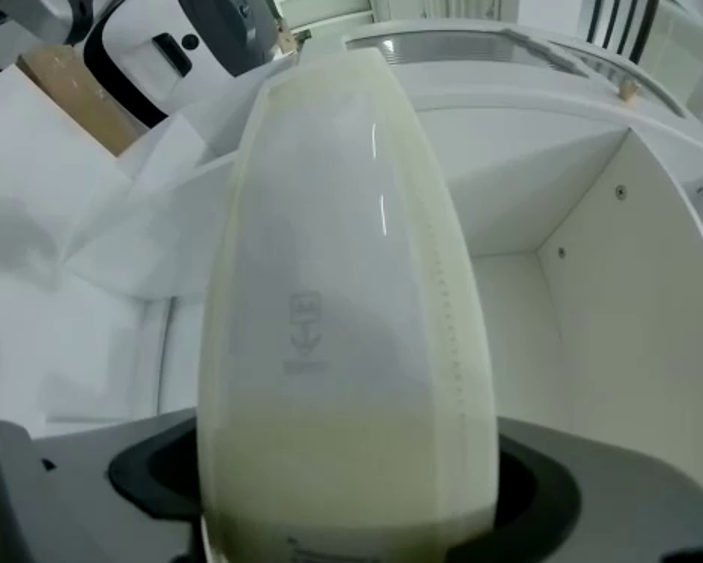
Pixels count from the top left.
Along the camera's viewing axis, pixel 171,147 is 10.8 in out.
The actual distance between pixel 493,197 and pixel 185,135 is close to 18.5 in.
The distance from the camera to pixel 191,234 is 9.5 in.
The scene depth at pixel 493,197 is 8.4 in.
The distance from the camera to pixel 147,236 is 8.9 in.
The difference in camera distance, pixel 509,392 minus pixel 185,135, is -2.3 in.
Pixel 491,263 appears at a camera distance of 12.3 in.
